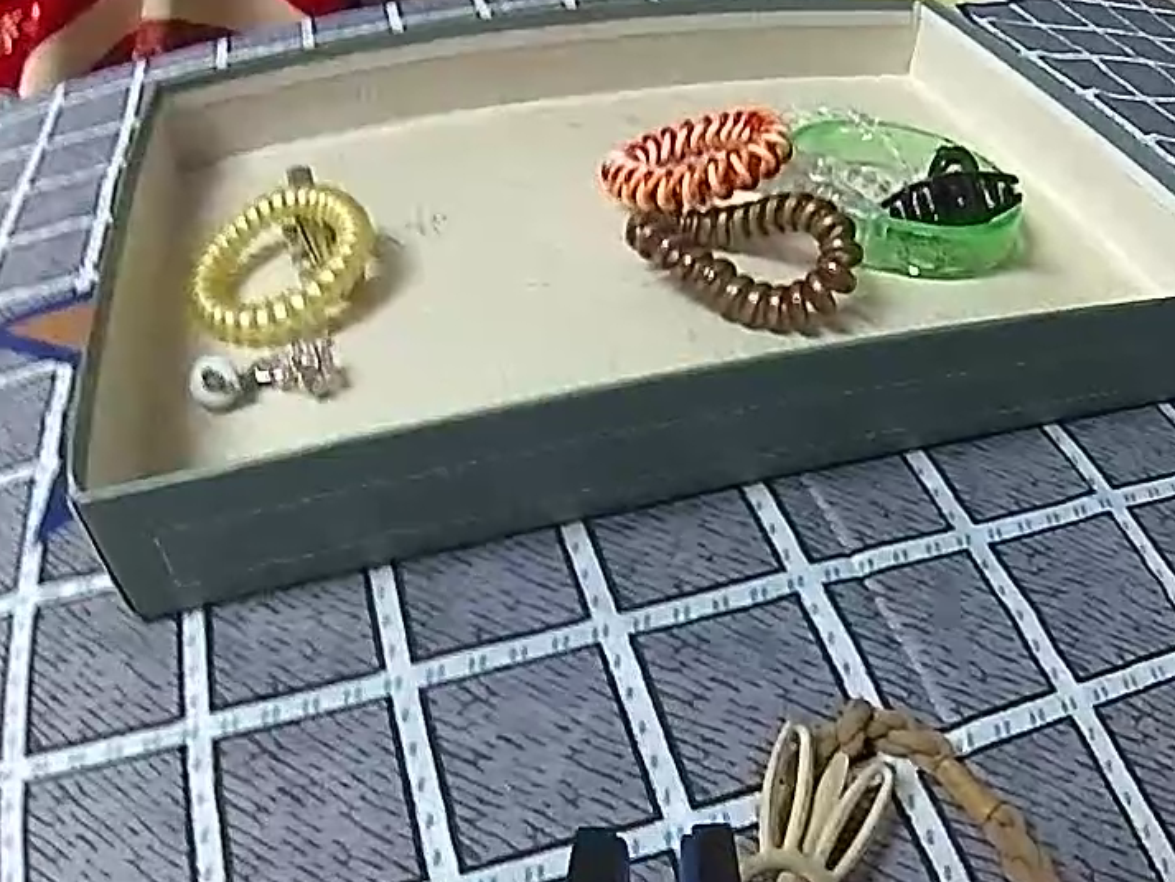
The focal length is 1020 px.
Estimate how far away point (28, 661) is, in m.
0.17
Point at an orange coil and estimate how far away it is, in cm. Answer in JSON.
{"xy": [694, 164], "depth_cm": 24.5}
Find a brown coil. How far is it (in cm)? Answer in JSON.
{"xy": [686, 244], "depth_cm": 23.5}
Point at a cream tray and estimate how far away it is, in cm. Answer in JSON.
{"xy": [483, 445], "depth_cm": 17.8}
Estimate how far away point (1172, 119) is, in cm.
36.9
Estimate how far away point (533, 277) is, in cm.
25.2
